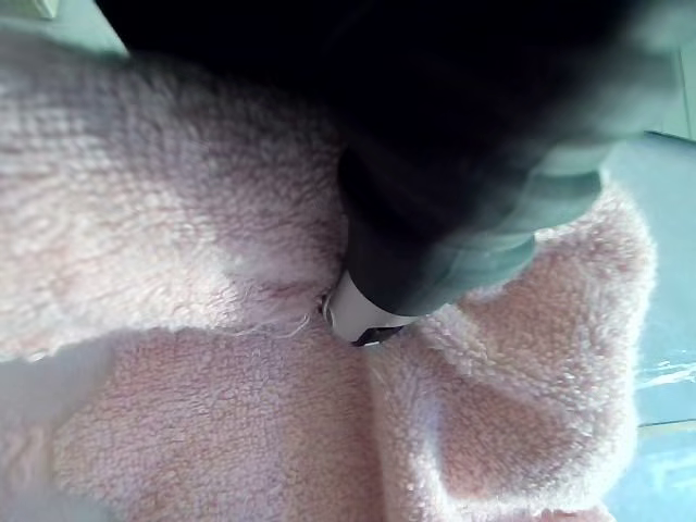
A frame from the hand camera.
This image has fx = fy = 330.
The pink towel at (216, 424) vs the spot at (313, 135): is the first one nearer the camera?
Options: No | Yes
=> No
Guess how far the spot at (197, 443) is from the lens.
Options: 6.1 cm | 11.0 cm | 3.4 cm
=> 11.0 cm
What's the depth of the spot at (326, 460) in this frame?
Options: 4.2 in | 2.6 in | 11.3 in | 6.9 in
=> 4.2 in
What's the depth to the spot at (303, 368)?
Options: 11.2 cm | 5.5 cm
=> 11.2 cm
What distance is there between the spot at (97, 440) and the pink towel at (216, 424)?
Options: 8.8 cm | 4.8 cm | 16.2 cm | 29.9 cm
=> 4.8 cm
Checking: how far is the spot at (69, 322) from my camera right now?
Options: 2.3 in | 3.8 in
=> 3.8 in
